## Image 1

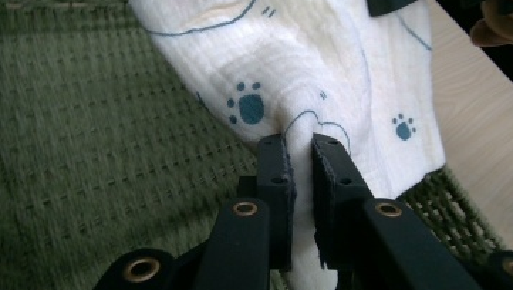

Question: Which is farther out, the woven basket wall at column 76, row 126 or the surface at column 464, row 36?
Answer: The surface at column 464, row 36

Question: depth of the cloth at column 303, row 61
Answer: 111 millimeters

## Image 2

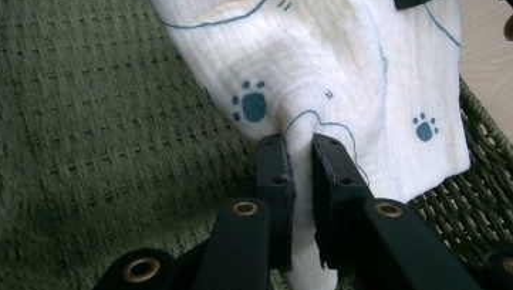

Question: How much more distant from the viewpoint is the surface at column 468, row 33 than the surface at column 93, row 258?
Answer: 260 millimeters

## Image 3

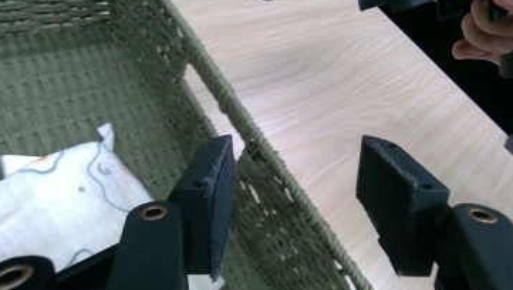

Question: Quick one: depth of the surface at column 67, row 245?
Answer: 207 millimeters

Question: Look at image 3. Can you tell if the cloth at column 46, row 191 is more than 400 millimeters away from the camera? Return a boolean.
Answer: False

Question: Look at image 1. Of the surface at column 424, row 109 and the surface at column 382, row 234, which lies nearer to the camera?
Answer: The surface at column 382, row 234

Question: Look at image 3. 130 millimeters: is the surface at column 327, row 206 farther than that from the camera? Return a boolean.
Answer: True

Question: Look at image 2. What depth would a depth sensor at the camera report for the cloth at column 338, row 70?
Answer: 113 millimeters

